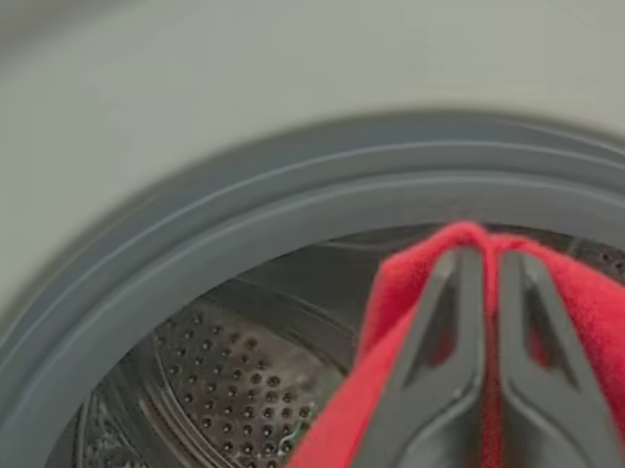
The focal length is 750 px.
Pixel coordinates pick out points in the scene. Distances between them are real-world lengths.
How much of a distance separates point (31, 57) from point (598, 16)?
14.6 centimetres

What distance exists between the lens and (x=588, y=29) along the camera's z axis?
0.19 m

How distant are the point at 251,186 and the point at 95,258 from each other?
0.04m

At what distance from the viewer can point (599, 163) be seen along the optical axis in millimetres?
196

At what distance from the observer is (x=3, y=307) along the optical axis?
0.747ft

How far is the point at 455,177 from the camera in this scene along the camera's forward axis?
19.9cm

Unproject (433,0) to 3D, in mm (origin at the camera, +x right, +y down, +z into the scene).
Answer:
(31, -60, 191)

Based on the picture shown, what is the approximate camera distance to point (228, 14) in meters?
0.20

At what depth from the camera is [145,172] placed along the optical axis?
21.2 centimetres

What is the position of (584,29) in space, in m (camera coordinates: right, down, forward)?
(0.071, -0.054, 0.188)

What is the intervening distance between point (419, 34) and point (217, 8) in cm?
5.1

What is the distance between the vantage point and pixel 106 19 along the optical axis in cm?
20.6

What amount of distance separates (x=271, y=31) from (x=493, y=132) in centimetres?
6.3

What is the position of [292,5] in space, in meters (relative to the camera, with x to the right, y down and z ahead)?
(-0.005, -0.058, 0.197)

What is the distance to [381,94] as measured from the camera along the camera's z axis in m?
0.20

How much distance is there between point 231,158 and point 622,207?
4.20 inches

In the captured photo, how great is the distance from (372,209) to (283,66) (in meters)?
0.04

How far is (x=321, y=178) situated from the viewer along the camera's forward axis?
0.20 meters
